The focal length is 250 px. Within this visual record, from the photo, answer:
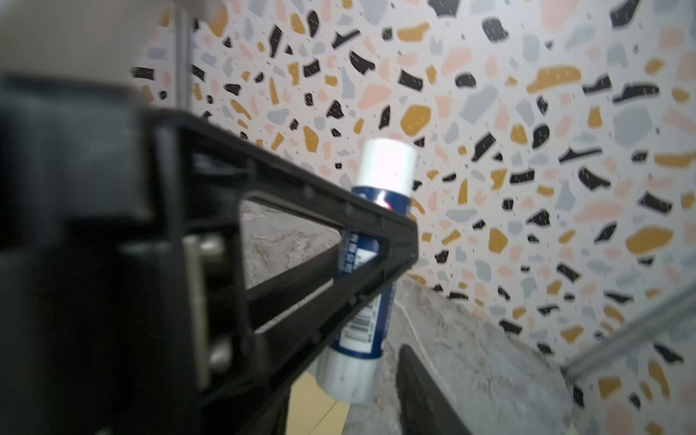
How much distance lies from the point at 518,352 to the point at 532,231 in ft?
0.913

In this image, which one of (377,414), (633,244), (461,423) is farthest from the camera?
(633,244)

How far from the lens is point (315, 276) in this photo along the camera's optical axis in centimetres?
10.0

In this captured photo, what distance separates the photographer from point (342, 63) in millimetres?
535

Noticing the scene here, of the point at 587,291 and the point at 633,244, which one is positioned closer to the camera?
the point at 633,244

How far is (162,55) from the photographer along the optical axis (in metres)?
0.586

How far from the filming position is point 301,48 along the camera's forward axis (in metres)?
0.545

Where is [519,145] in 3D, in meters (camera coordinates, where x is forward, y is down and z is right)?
(0.496, -0.133, 0.339)

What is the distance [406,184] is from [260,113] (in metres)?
0.642

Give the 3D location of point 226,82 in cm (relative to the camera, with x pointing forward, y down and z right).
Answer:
(63.0, -32.4, -31.0)

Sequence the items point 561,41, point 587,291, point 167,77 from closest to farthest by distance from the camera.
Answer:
point 561,41 < point 587,291 < point 167,77

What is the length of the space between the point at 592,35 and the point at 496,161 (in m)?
0.221

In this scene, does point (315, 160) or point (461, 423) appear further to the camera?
point (315, 160)

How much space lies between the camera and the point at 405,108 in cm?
53.4

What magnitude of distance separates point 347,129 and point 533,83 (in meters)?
0.364

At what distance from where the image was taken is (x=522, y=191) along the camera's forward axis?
52.7 centimetres

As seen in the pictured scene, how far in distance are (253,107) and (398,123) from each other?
14.66 inches

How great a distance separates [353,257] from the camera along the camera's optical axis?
8.9 cm

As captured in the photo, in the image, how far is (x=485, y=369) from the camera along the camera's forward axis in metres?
0.527

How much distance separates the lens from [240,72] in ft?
1.996

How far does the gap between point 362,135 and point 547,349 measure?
2.279 feet

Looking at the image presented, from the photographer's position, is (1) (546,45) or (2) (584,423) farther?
(2) (584,423)

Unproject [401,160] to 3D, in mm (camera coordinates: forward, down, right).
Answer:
(95, -20, 20)
